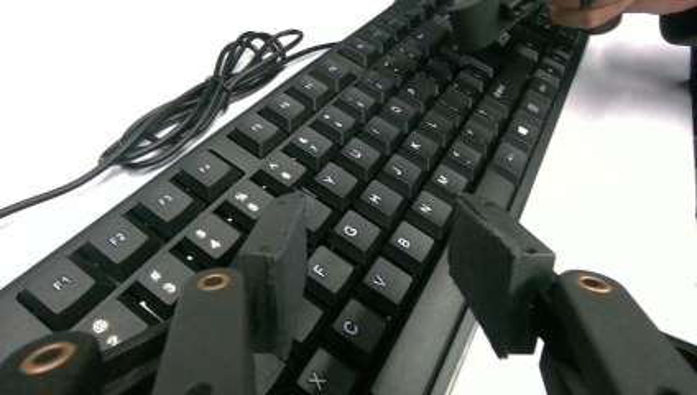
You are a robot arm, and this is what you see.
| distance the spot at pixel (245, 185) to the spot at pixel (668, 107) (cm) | 29.8 |
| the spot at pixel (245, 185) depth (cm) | 13.5 |
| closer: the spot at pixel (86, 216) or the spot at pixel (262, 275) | spot at pixel (262, 275) |
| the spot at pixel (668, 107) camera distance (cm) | 25.3 |
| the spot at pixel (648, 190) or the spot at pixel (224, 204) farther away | spot at pixel (648, 190) |
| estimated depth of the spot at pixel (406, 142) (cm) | 16.5 |
